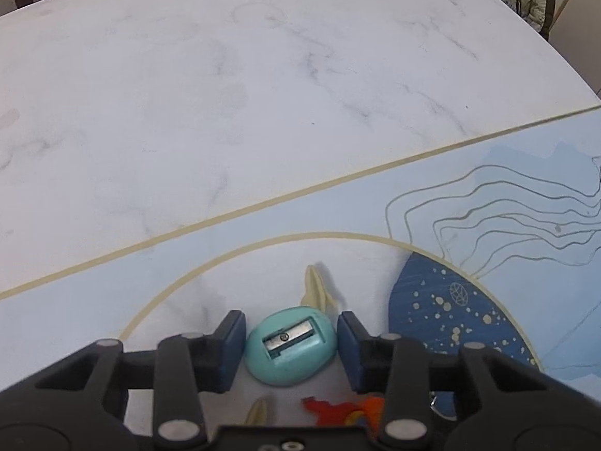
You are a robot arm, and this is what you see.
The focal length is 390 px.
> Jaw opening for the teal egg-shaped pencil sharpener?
37 millimetres
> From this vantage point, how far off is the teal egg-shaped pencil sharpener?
142 millimetres
